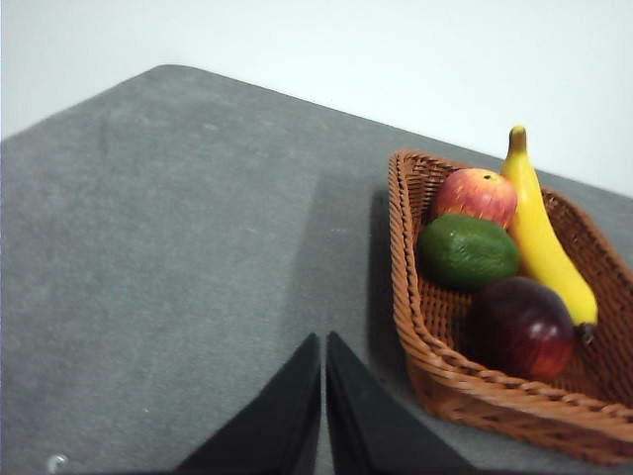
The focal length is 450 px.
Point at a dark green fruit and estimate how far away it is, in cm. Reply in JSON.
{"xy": [467, 249], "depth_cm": 32.7}
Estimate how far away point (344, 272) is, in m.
0.353
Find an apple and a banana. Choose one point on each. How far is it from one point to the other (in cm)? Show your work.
Apple: pixel (478, 195), depth ≈ 37.3 cm
Banana: pixel (545, 237), depth ≈ 37.7 cm
Offset across the image ≈ 6.7 cm
Depth offset = 37.7 - 37.3 = 0.4 cm
Total distance = √(offset across the image² + depth offset²) = √(6.7² + 0.4²) = 6.7 cm
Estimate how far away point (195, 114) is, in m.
0.541
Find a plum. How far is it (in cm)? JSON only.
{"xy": [524, 326], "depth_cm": 26.0}
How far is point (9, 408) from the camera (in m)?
0.201
